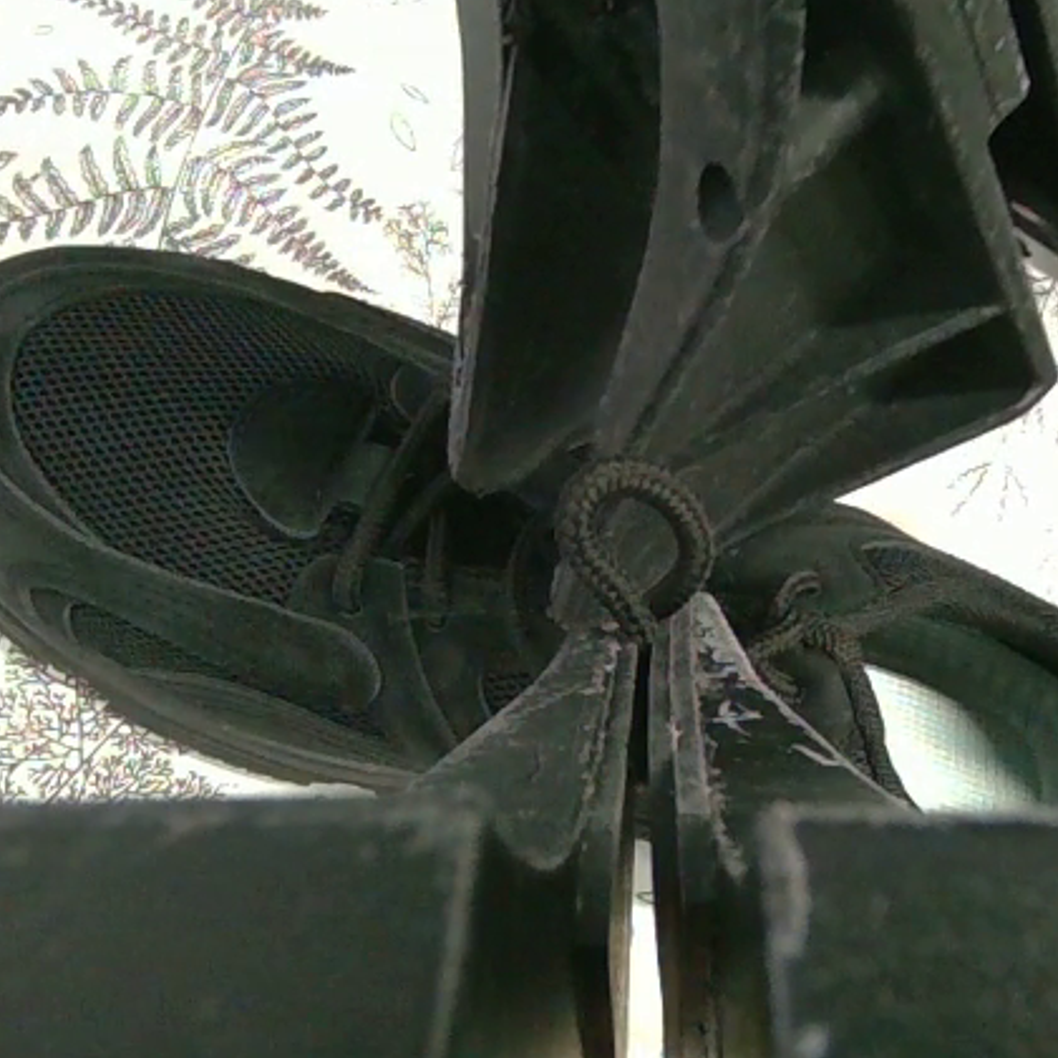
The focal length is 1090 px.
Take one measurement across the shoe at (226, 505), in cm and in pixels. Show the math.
Physical size ≈ 9.0 cm
Endpoints: (153, 728), (299, 288)
Size in pixels = √((299 − 153)² + (728 − 288)²) = 464 px
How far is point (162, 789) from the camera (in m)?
0.227
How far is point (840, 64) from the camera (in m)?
0.107
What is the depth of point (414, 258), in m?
0.288
